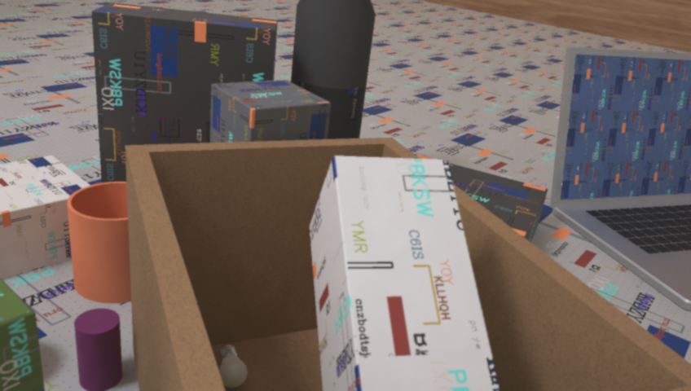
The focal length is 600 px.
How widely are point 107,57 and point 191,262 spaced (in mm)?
261

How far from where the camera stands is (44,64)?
118.8 cm

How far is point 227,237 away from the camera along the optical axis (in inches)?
17.44

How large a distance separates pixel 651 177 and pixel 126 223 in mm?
704

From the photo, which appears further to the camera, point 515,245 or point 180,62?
point 180,62

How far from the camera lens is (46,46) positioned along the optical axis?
4.365 feet

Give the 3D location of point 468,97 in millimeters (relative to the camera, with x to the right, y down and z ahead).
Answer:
(274, -219, 1341)

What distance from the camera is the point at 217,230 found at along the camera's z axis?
43.7 cm

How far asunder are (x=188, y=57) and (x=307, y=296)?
268 millimetres

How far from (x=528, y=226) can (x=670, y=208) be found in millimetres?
323

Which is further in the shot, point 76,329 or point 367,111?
point 367,111

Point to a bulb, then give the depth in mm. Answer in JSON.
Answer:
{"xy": [231, 367], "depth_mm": 431}

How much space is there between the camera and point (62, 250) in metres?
0.562

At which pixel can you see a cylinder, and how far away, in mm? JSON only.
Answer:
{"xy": [99, 349], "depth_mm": 410}

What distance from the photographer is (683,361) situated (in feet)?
0.824

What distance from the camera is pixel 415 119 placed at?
3.728ft

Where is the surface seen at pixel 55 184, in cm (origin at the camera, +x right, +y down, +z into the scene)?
(-27.5, -1.0, 57.0)

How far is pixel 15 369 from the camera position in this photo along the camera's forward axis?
221 millimetres

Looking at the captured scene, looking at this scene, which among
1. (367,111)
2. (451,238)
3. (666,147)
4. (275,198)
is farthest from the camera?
(367,111)
